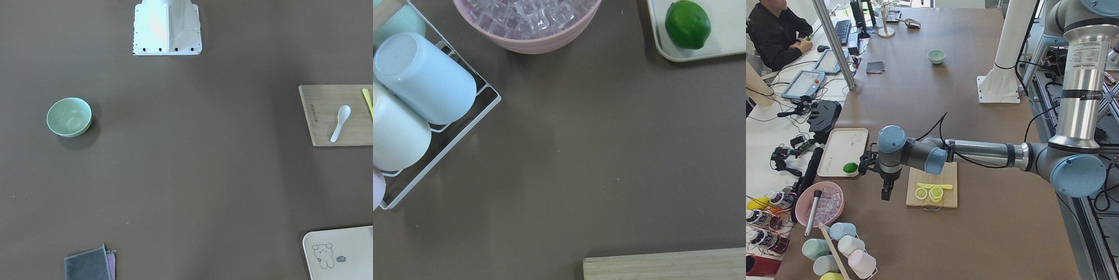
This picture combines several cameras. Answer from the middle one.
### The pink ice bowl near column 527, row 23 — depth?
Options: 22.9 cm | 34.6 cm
34.6 cm

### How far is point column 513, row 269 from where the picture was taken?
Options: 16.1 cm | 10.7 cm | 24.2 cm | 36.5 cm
36.5 cm

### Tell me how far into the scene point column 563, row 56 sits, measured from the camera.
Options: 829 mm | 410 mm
410 mm

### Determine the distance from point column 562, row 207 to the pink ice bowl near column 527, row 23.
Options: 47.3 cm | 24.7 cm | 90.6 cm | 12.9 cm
24.7 cm

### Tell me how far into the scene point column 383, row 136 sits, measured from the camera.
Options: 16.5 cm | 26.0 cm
26.0 cm

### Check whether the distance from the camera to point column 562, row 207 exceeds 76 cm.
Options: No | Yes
No

